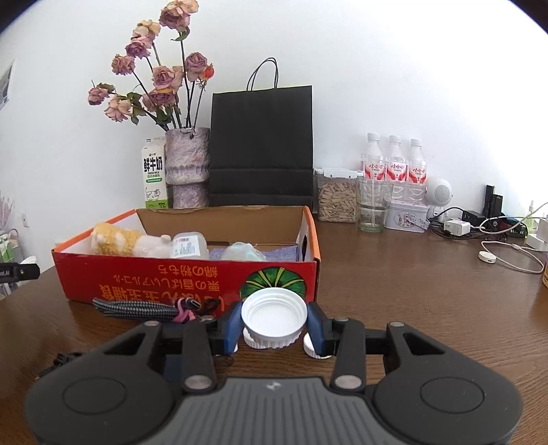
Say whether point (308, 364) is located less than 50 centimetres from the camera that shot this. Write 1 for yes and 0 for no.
1

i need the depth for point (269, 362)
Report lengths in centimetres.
Roughly 19.8 centimetres

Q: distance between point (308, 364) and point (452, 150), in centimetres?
Roughly 73.3 centimetres

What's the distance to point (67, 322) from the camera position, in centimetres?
Roughly 21.8 centimetres

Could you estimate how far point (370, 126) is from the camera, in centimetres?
Roughly 60.5 centimetres

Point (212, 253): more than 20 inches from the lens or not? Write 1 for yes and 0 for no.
0

